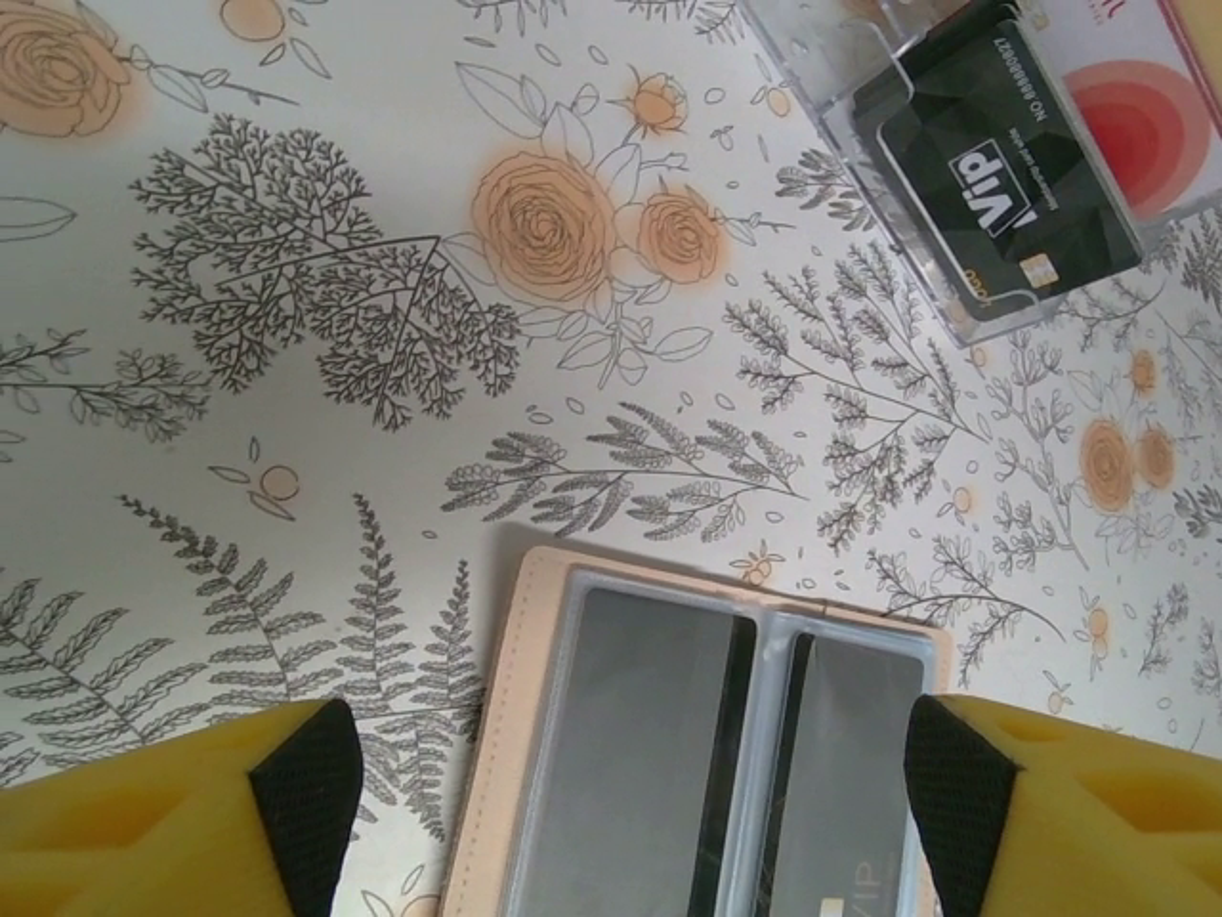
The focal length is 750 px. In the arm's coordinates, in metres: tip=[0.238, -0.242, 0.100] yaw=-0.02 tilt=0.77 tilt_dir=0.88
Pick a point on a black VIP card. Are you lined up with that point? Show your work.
Black VIP card: pixel (1003, 178)
Spot straight below the gripper: (433, 657)
Gap right in the picture ~ 0.165 m
Gap up in the picture ~ 0.136 m
Picture right, in the arm's axes = (cos(yaw), sin(yaw)) = (cos(-0.02), sin(-0.02)) = (1.000, -0.020)
Picture up, in the arm's axes = (-sin(yaw), cos(yaw)) = (0.020, 1.000)
Move = gap right * picture right + gap up * picture up = 0.165 * (1.000, -0.020) + 0.136 * (0.020, 1.000) = (0.168, 0.133) m
New position = tip + move = (0.238, -0.242) + (0.168, 0.133) = (0.406, -0.109) m
Distance to move = sqrt(0.168**2 + 0.133**2) = 0.214 m
Lined up (within 0.02 m)? 0.214 >= 0.02, so no
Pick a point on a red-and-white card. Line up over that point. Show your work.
Red-and-white card: pixel (1144, 113)
Spot straight below the gripper: (433, 657)
Gap right in the picture ~ 0.184 m
Gap up in the picture ~ 0.146 m
Picture right, in the arm's axes = (cos(yaw), sin(yaw)) = (cos(-0.02), sin(-0.02)) = (1.000, -0.020)
Picture up, in the arm's axes = (-sin(yaw), cos(yaw)) = (0.020, 1.000)
Move = gap right * picture right + gap up * picture up = 0.184 * (1.000, -0.020) + 0.146 * (0.020, 1.000) = (0.187, 0.142) m
New position = tip + move = (0.238, -0.242) + (0.187, 0.142) = (0.425, -0.100) m
Distance to move = sqrt(0.187**2 + 0.142**2) = 0.235 m
Lined up before the move (within 0.02 m)? 0.235 >= 0.02, so no
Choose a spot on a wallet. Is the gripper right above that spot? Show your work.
Wallet: pixel (707, 736)
Spot straight below the gripper: (433, 657)
Gap right in the picture ~ 0.069 m
Gap up in the picture ~ -0.025 m
Picture right, in the arm's axes = (cos(yaw), sin(yaw)) = (cos(-0.02), sin(-0.02)) = (1.000, -0.020)
Picture up, in the arm's axes = (-sin(yaw), cos(yaw)) = (0.020, 1.000)
Move = gap right * picture right + gap up * picture up = 0.069 * (1.000, -0.020) + (-0.025) * (0.020, 1.000) = (0.069, -0.026) m
New position = tip + move = (0.238, -0.242) + (0.069, -0.026) = (0.307, -0.268) m
Distance to move = sqrt(0.069**2 + (-0.026)**2) = 0.074 m
Lined up (within 0.02 m)? 0.074 >= 0.02, so no
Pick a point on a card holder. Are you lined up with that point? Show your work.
Card holder: pixel (841, 86)
Spot straight below the gripper: (433, 657)
Gap right in the picture ~ 0.134 m
Gap up in the picture ~ 0.177 m
Picture right, in the arm's axes = (cos(yaw), sin(yaw)) = (cos(-0.02), sin(-0.02)) = (1.000, -0.020)
Picture up, in the arm's axes = (-sin(yaw), cos(yaw)) = (0.020, 1.000)
Move = gap right * picture right + gap up * picture up = 0.134 * (1.000, -0.020) + 0.177 * (0.020, 1.000) = (0.138, 0.174) m
New position = tip + move = (0.238, -0.242) + (0.138, 0.174) = (0.376, -0.068) m
Distance to move = sqrt(0.138**2 + 0.174**2) = 0.222 m
Lined up (within 0.02 m)? 0.222 >= 0.02, so no
